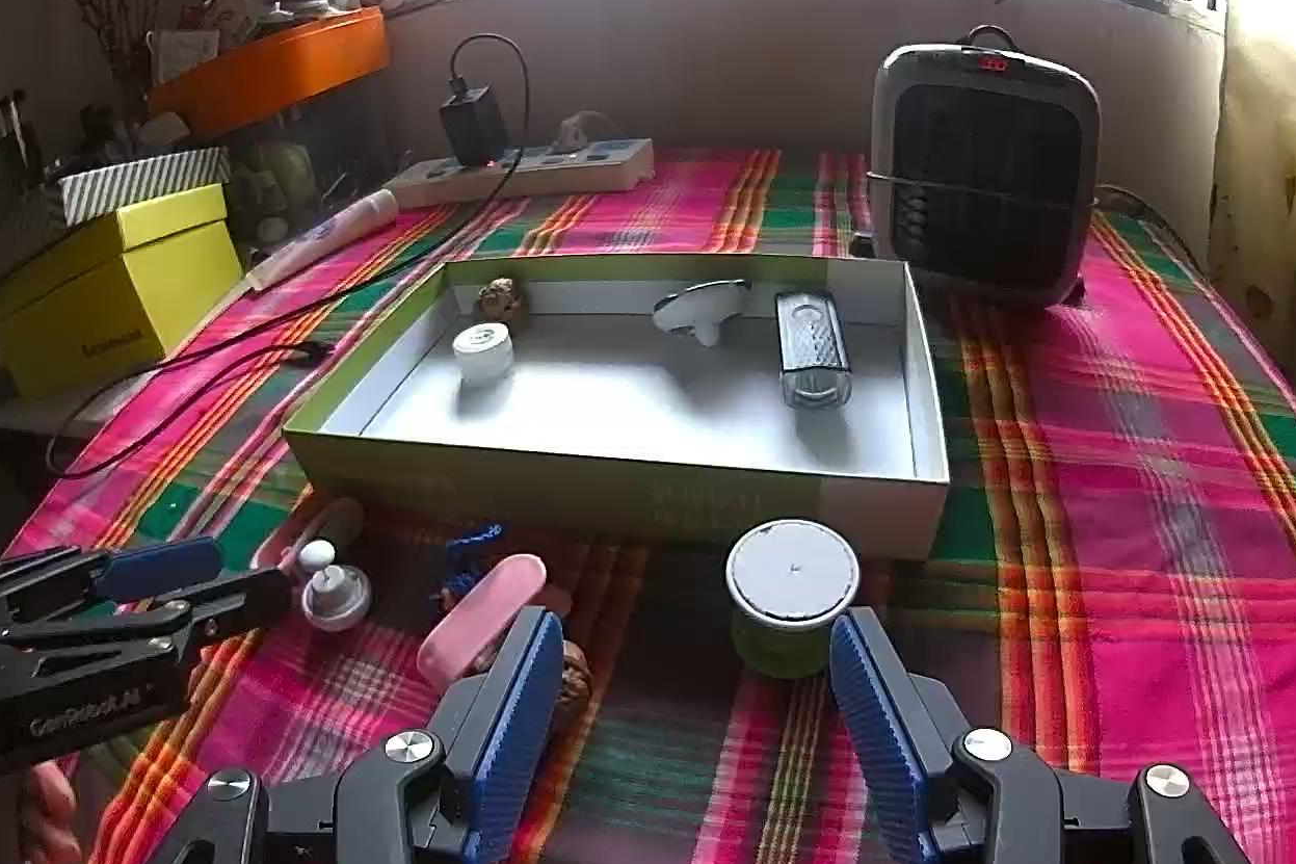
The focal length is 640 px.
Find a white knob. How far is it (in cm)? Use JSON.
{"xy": [699, 310], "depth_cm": 27.3}
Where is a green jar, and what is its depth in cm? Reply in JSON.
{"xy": [788, 596], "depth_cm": 15.4}
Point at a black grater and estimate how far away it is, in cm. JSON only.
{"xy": [809, 346], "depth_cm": 24.5}
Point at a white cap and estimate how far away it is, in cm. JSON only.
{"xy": [484, 351], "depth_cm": 27.4}
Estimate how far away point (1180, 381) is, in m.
0.254
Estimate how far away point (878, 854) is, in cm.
13.0
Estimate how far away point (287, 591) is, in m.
0.183
